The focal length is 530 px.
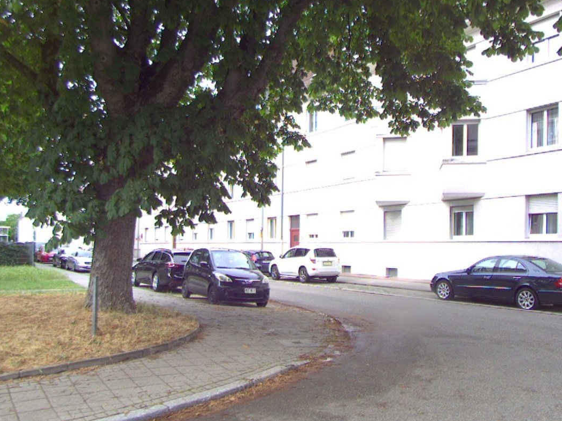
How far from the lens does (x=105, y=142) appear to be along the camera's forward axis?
8184 millimetres

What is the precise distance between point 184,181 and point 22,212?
10.5 feet

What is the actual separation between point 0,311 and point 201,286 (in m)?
7.55

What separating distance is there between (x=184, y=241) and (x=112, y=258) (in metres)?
39.4

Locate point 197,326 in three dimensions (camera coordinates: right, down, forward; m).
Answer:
(-1.33, 1.77, 8.22)

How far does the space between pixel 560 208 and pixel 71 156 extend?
1620cm

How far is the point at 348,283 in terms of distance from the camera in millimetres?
20864

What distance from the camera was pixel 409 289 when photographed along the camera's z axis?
1847cm

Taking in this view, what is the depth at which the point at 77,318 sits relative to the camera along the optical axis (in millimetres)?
7524

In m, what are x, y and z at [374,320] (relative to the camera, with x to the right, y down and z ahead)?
(1.93, 2.20, 10.90)

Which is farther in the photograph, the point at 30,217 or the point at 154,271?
the point at 154,271

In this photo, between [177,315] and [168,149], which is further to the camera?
[177,315]

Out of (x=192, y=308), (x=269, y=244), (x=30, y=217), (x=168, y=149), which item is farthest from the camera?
(x=269, y=244)

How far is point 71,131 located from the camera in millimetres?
8584

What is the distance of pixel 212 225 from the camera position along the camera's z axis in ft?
139

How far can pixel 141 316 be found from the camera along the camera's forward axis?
7998 millimetres

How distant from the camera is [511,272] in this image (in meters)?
15.0

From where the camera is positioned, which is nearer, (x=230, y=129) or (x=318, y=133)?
(x=230, y=129)

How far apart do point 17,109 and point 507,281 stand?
44.1 ft

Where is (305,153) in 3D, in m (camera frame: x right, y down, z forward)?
(1.43, -3.23, 31.32)

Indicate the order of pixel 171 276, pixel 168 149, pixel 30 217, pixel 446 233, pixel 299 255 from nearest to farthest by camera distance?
pixel 168 149, pixel 30 217, pixel 171 276, pixel 446 233, pixel 299 255

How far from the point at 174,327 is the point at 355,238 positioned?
20258 mm

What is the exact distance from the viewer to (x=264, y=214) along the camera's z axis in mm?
35309
